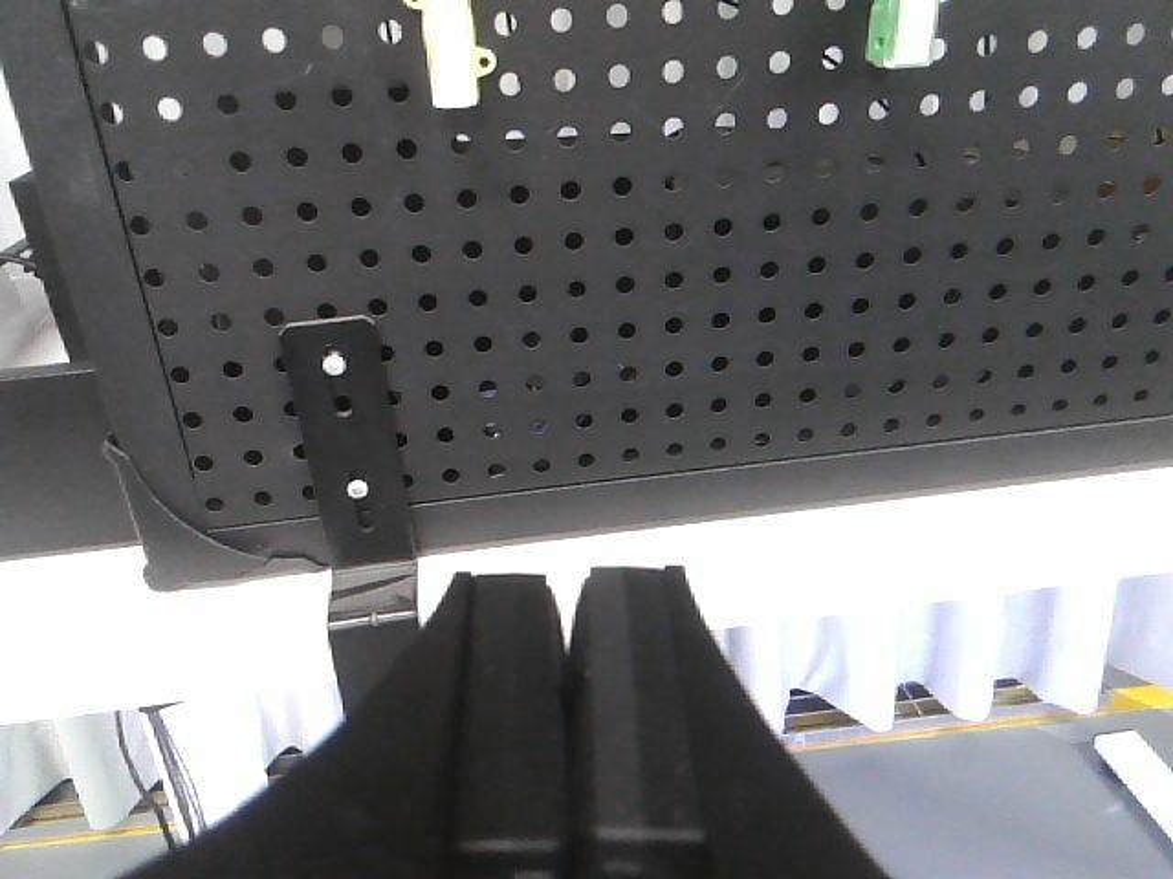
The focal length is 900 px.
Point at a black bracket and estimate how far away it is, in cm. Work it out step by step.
Pixel: (336, 370)
Endpoints: (326, 320), (382, 613)
Span in the image = sqrt((382 - 326)^2 + (613 - 320)^2) = 298 px
Real span: about 10.0 cm
Distance from the camera = focal length * real span / span in the image = 900 * 10.0 / 298 = 30.2 cm
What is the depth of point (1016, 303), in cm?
31.3
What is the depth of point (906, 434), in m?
0.331
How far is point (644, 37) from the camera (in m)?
0.263
